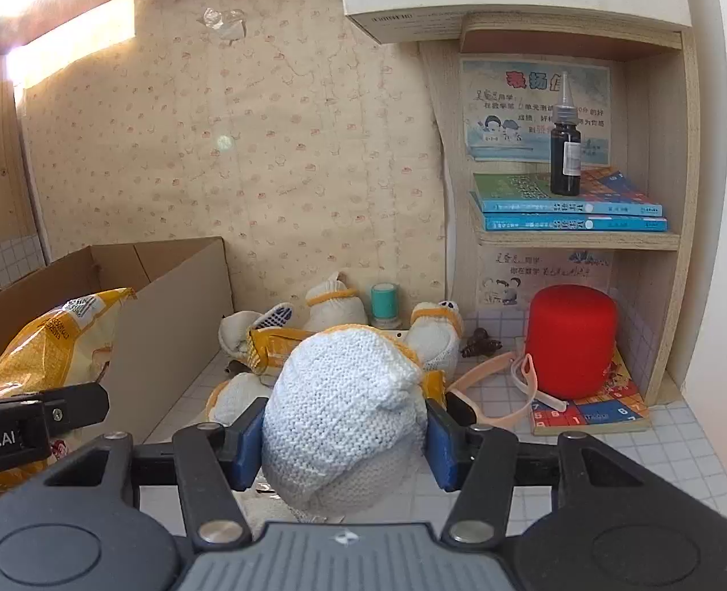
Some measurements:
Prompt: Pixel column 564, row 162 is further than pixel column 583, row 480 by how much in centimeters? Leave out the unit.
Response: 20.6

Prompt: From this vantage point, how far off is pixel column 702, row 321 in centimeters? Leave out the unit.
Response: 28.6

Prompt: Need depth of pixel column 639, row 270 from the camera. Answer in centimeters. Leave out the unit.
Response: 32.1

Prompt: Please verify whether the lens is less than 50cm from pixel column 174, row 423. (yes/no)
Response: Yes.

